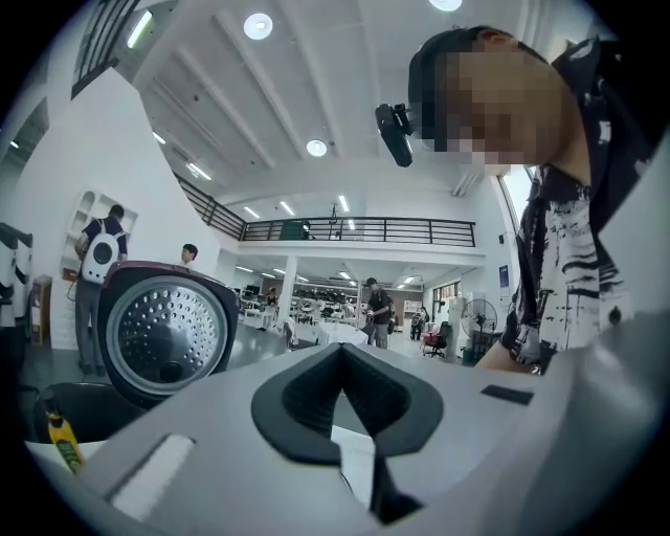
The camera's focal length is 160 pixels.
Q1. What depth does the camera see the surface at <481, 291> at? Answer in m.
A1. 2.973m.

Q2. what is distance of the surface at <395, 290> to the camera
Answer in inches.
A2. 272.2in.

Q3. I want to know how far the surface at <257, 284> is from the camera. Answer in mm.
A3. 8467mm.

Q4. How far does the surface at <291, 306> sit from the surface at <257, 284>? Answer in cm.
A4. 504.6cm.

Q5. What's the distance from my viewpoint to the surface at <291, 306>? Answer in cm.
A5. 459.0cm.

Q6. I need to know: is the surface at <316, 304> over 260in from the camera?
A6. No.

